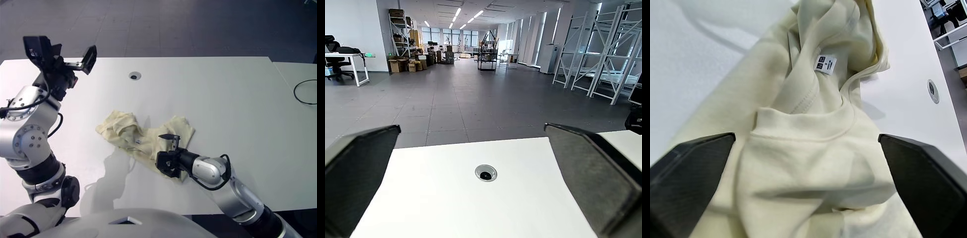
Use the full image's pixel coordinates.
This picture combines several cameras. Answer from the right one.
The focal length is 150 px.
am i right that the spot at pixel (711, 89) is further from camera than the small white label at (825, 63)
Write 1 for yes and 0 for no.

0

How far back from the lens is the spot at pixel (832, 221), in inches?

4.4 in.

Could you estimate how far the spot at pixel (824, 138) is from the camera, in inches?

It's roughly 4.7 in from the lens.

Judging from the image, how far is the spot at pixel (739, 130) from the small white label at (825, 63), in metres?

Estimated: 0.101 m.

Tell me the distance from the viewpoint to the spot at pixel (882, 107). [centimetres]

It's roughly 20.5 cm from the lens.

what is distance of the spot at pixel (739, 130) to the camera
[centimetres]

Estimated at 10.2 cm.

